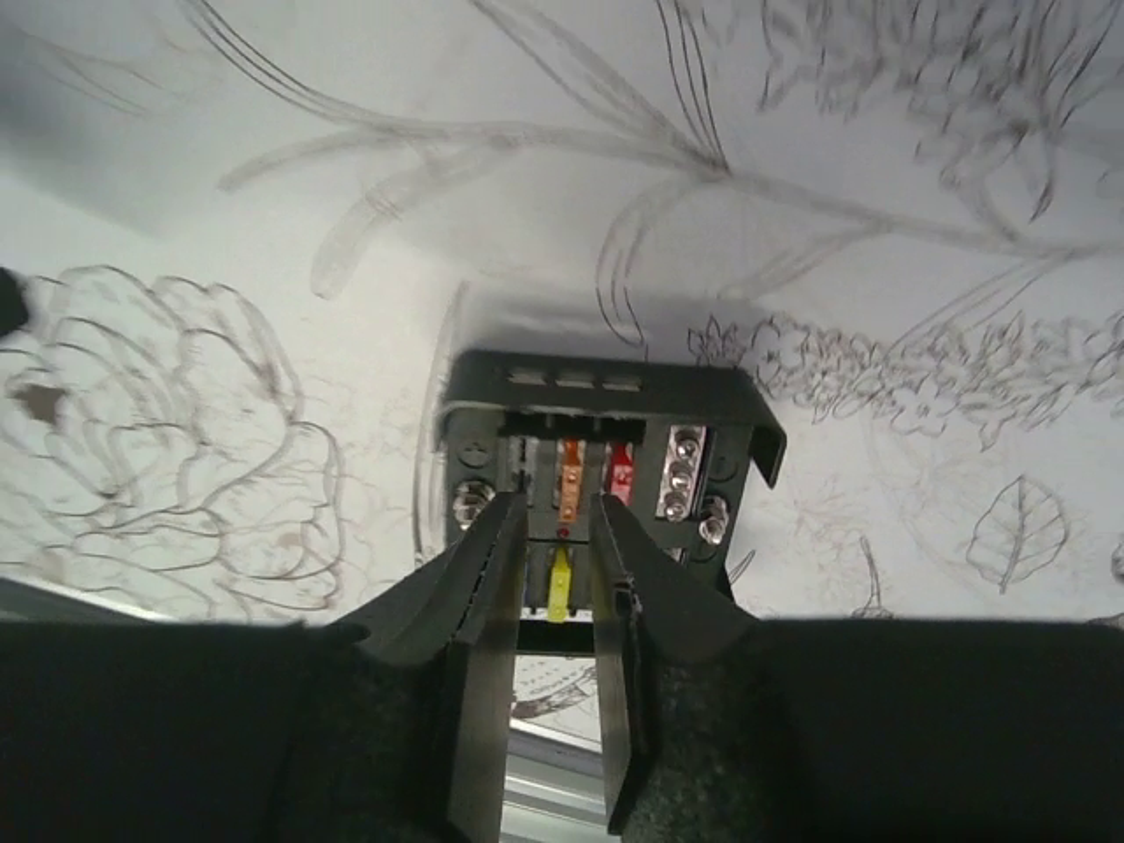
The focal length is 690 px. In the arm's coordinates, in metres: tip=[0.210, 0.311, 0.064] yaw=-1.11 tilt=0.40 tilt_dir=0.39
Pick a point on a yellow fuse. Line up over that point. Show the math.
Yellow fuse: pixel (559, 569)
Spot straight below the gripper: (542, 450)
Offset right in the picture ≈ 0.004 m
Offset up in the picture ≈ -0.037 m
Picture right, in the arm's axes = (cos(yaw), sin(yaw)) = (cos(-1.11), sin(-1.11)) = (0.445, -0.896)
Picture up, in the arm's axes = (-sin(yaw), cos(yaw)) = (0.896, 0.445)
Move = offset right × picture right + offset up × picture up = 0.004 × (0.445, -0.896) + (-0.037) × (0.896, 0.445) = (-0.031, -0.020) m
Goal = tip + move = (0.210, 0.311) + (-0.031, -0.020) = (0.179, 0.291) m
Distance to move = √((-0.031)² + (-0.020)²) = 0.037 m
Lined up before moving (within 0.02 m)? 0.037 ≥ 0.02, so no
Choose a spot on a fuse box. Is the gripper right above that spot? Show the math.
Fuse box: pixel (559, 431)
Spot straight below the gripper: (542, 450)
Offset right in the picture ≈ 0.004 m
Offset up in the picture ≈ 0.004 m
Picture right, in the arm's axes = (cos(yaw), sin(yaw)) = (cos(-1.11), sin(-1.11)) = (0.445, -0.896)
Picture up, in the arm's axes = (-sin(yaw), cos(yaw)) = (0.896, 0.445)
Move = offset right × picture right + offset up × picture up = 0.004 × (0.445, -0.896) + 0.004 × (0.896, 0.445) = (0.005, -0.002) m
Goal = tip + move = (0.210, 0.311) + (0.005, -0.002) = (0.215, 0.309) m
Distance to move = √(0.005² + (-0.002)²) = 0.005 m
Lined up (within 0.02 m)? 0.005 < 0.02, so yes
